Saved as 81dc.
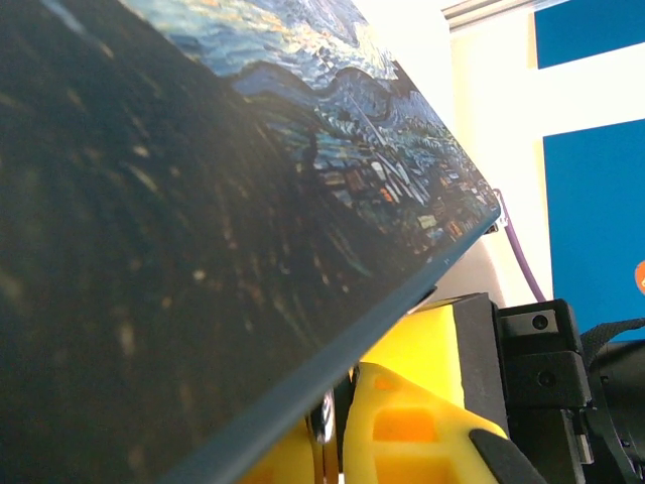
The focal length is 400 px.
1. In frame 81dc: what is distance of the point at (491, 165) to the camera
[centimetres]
66.9
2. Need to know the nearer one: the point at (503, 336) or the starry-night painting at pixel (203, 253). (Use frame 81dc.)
starry-night painting at pixel (203, 253)
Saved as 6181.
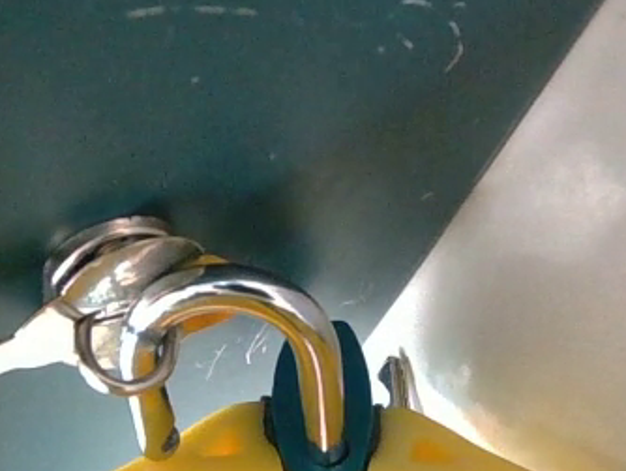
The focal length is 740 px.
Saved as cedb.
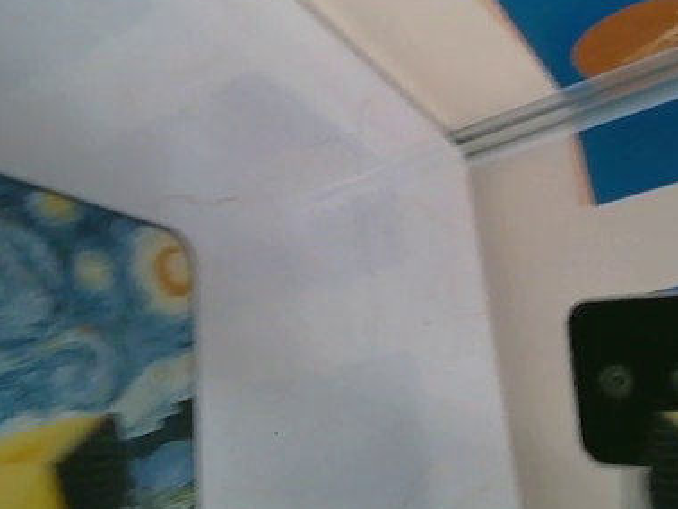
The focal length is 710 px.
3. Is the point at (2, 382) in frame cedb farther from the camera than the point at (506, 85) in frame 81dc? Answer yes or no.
no
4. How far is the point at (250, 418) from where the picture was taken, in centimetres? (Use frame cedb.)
40.8
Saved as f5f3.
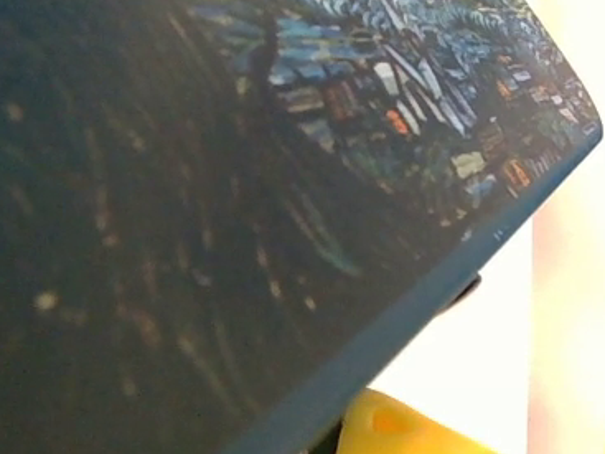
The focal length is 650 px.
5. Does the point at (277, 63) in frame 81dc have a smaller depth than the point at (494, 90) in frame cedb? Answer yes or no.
yes
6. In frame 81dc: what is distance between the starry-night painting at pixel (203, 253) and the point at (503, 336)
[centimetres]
14.9
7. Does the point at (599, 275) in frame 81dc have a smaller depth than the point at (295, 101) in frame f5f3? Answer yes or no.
no
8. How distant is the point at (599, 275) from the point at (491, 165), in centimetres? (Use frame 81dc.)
23.5
